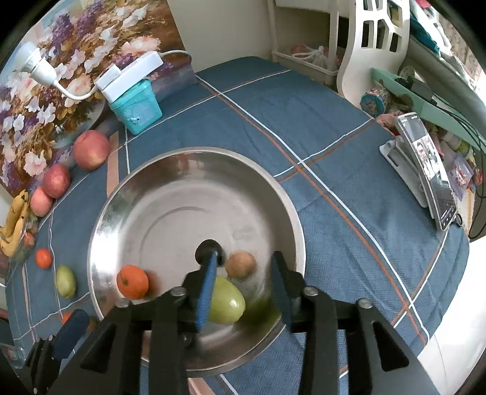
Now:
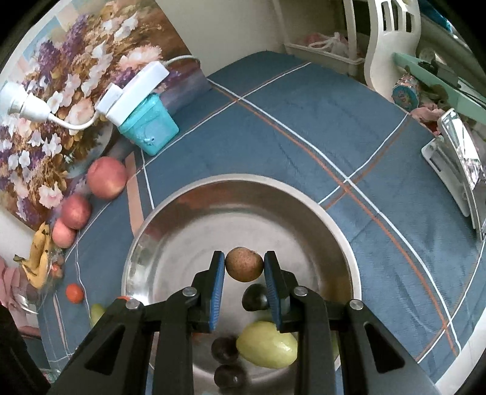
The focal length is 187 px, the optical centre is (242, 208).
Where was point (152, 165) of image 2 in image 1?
[134, 142]
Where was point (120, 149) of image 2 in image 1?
[107, 126]
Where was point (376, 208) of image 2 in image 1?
[326, 187]
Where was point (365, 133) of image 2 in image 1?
[325, 128]
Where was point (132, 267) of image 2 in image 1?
[101, 225]
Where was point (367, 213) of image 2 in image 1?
[317, 190]
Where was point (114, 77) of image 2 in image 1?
[114, 60]
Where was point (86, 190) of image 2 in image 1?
[69, 162]
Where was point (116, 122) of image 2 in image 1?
[110, 98]
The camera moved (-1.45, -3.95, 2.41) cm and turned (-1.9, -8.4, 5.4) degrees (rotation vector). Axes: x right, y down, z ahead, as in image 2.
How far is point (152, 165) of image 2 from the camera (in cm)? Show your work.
In image 1: (134, 142)
Lens distortion: too large to triangulate
Estimated depth ≈ 26.5 cm
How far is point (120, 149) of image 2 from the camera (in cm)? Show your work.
In image 1: (107, 126)
Lens distortion: too large to triangulate
Estimated depth ≈ 30.2 cm
